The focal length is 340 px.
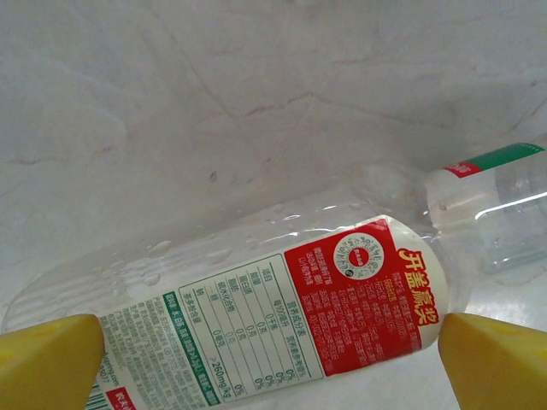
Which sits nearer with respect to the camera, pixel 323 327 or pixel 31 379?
pixel 31 379

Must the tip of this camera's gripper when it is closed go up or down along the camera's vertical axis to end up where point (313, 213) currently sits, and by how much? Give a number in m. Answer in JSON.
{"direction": "up", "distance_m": 0.032}

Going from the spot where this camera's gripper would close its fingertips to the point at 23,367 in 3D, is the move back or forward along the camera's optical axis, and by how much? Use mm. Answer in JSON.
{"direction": "back", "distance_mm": 28}

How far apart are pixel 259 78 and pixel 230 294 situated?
0.313ft

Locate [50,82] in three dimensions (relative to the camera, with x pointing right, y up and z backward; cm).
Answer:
(-9.8, 5.6, -15.0)

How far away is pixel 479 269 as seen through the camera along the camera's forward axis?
14.6 centimetres

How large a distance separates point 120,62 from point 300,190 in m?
0.10

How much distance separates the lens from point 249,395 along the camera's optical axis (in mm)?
95

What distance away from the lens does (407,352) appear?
0.297 feet

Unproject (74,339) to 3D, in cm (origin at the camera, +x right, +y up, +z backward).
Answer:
(-4.7, -3.2, -8.0)

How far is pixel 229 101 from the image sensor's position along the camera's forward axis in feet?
0.48

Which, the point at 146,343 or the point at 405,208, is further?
the point at 405,208

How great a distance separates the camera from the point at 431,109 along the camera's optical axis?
0.14 meters

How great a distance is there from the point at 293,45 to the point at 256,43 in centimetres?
1.6

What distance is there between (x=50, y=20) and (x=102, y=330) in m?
0.14

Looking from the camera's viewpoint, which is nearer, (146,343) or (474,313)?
(146,343)

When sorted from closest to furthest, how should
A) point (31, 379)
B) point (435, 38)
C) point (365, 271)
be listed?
point (31, 379) < point (365, 271) < point (435, 38)

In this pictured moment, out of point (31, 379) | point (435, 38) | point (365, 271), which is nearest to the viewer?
point (31, 379)

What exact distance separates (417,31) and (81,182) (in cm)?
16.1

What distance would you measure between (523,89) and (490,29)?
28 mm

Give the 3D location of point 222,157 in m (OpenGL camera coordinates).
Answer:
(-0.020, 0.021, -0.149)

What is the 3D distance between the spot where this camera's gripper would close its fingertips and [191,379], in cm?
2.7

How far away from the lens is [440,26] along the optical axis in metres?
0.14

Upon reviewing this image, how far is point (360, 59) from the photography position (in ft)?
0.46

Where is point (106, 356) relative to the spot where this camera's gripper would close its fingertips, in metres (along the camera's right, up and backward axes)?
(-0.047, -0.008, -0.002)

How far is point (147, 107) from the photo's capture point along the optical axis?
0.15m

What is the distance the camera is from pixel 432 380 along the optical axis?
0.503 feet
